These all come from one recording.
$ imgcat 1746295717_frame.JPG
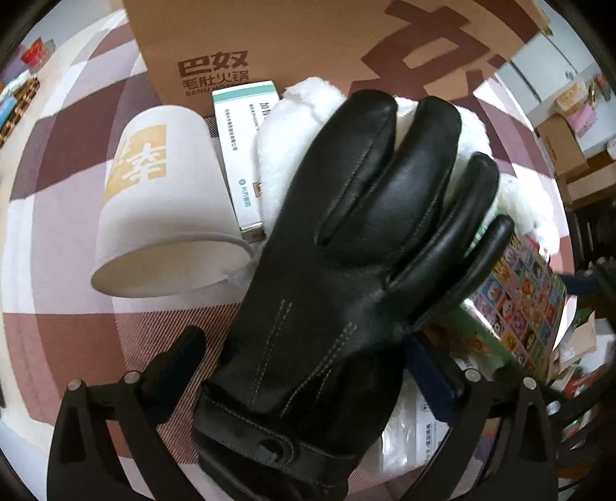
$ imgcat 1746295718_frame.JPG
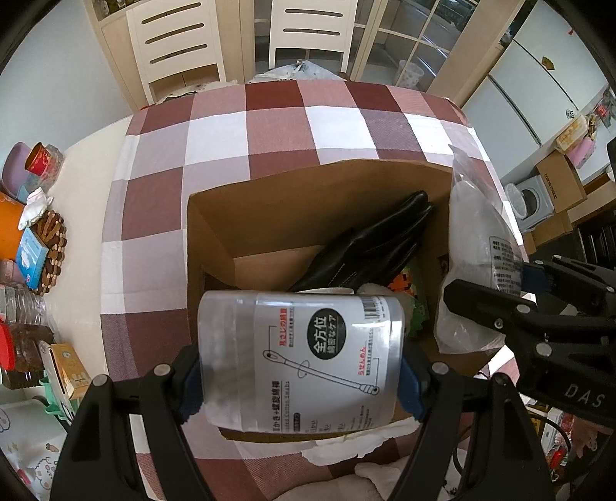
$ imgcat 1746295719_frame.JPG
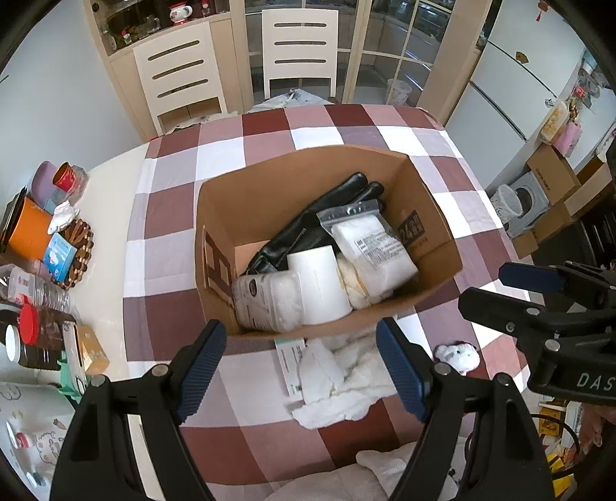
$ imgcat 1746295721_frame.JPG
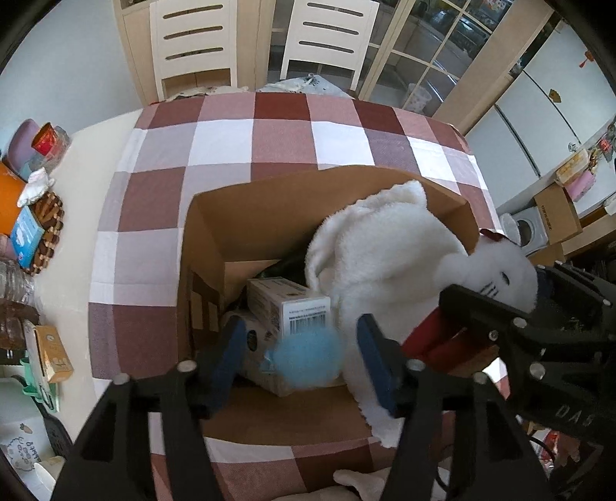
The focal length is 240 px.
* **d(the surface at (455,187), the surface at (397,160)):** 13.3cm.
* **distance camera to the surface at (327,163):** 33.2cm.
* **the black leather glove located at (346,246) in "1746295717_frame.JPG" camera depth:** 7.7cm.
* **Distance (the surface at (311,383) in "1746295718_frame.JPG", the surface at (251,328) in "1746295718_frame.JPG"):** 3.4cm.
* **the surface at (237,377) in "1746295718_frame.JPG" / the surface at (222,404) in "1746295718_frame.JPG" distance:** 1.7cm.
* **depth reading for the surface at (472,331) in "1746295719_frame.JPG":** 31.7cm.
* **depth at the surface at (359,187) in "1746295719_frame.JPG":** 27.8cm.
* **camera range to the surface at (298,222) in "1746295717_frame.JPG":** 8.1cm.
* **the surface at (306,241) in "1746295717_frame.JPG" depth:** 8.1cm.
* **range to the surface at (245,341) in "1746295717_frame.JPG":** 8.8cm.
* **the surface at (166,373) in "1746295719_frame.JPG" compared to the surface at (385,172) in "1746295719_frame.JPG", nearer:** The surface at (166,373) in "1746295719_frame.JPG".
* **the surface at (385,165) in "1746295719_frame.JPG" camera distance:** 26.3cm.
